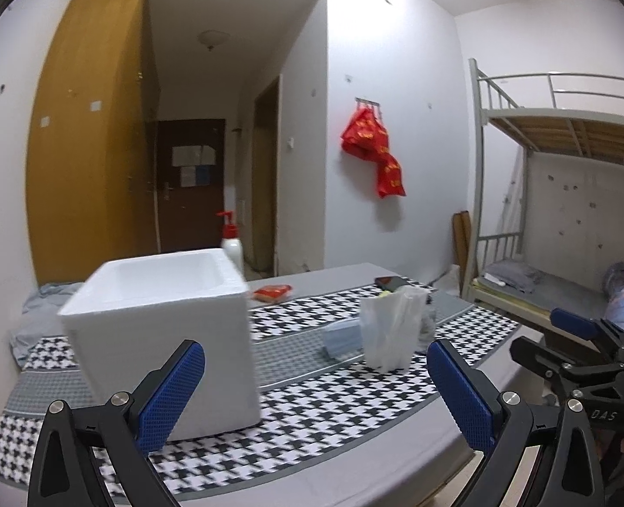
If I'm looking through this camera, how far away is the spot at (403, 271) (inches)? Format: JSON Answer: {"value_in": 80}
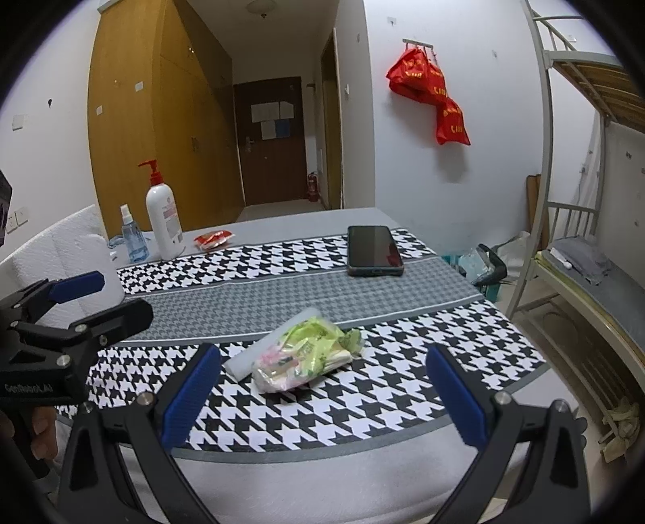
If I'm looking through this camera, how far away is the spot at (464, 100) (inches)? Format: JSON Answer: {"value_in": 42}
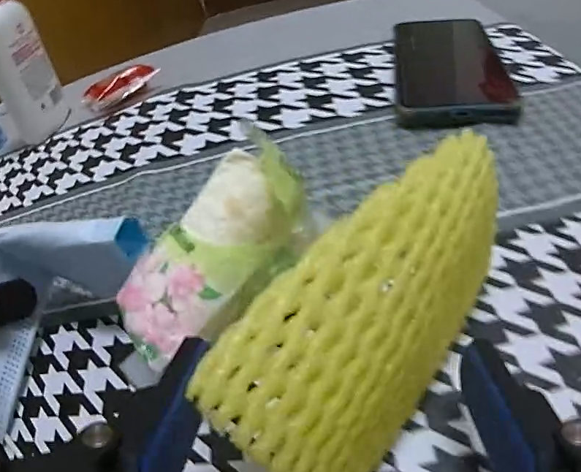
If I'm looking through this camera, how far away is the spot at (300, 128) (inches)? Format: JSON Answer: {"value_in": 11}
